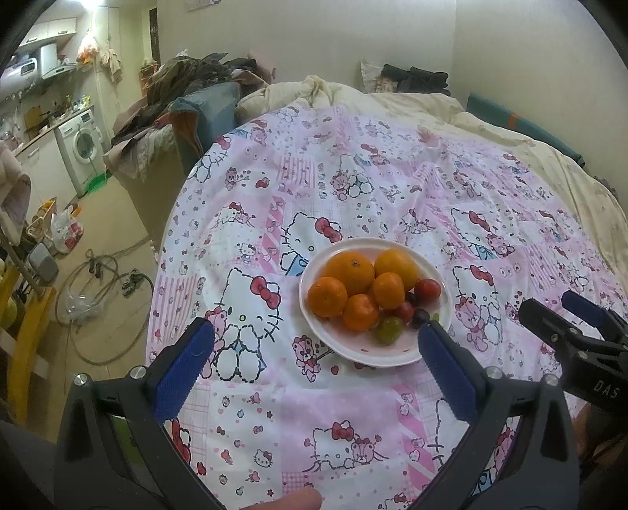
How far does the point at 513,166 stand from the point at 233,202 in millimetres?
913

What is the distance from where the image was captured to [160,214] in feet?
2.435

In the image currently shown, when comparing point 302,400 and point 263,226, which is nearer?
point 302,400

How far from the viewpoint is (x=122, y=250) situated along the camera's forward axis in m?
1.001

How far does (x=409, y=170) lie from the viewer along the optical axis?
52.8cm

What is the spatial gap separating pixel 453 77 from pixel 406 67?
1.176 ft

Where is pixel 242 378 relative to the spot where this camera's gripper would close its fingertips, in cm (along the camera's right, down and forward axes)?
(-7.2, 9.2, 7.9)

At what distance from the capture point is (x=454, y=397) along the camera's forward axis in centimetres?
6.5

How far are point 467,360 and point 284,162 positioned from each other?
1.656ft

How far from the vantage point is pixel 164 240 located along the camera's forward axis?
0.328 metres

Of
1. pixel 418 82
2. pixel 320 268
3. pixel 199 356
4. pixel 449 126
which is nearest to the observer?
pixel 199 356

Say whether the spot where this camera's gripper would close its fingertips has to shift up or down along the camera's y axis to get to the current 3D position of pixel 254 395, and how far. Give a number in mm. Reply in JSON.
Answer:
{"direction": "down", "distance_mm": 105}

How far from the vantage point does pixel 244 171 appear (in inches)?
17.98

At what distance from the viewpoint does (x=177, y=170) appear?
24.27 inches

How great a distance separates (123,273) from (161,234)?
14.82 inches

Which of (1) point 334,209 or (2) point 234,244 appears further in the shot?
(1) point 334,209

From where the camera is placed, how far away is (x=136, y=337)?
70.0 centimetres

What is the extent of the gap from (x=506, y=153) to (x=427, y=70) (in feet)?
3.558

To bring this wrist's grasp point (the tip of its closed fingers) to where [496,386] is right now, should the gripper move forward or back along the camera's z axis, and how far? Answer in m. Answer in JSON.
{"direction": "back", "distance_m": 0.079}

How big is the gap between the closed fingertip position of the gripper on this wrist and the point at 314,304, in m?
0.132

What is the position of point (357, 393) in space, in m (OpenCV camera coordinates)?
(0.044, 0.148, 0.219)

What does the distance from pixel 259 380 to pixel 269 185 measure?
1.121 feet

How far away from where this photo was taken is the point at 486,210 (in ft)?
1.409

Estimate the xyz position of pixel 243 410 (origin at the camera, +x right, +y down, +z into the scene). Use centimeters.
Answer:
(-6.9, 15.1, 18.7)

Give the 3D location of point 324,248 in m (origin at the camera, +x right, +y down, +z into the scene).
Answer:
(0.013, -0.005, 0.363)

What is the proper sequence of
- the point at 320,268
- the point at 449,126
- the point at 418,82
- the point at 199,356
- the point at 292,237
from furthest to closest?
1. the point at 418,82
2. the point at 449,126
3. the point at 292,237
4. the point at 320,268
5. the point at 199,356

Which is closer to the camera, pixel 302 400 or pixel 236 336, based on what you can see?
pixel 302 400
